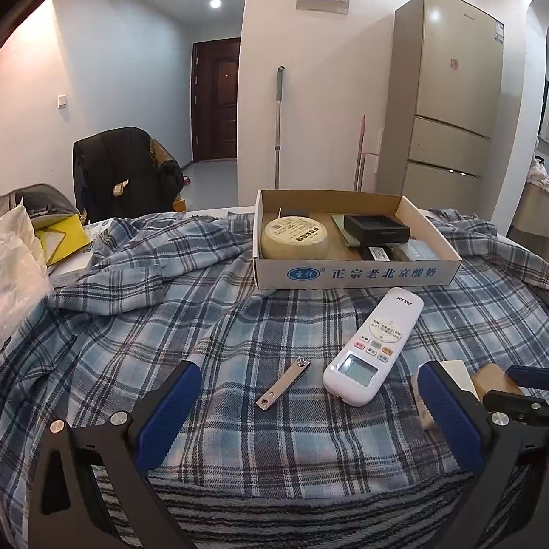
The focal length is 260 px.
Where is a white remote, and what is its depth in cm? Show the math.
Pixel: (374, 346)
Opposite edges: (355, 332), (396, 359)
Size in the image = sqrt((396 - 355)^2 + (359 - 332)^2) = 49 px
Actual size ≈ 3.9 cm
Distance = focal length * actual size / size in the image = 260 * 3.9 / 49 = 20.7 cm
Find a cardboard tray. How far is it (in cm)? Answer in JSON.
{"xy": [352, 274], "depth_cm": 26.0}
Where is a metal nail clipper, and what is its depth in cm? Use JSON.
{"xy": [283, 383], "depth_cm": 18.0}
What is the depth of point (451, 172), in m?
1.165
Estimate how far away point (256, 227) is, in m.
0.275
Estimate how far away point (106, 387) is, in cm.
14.9
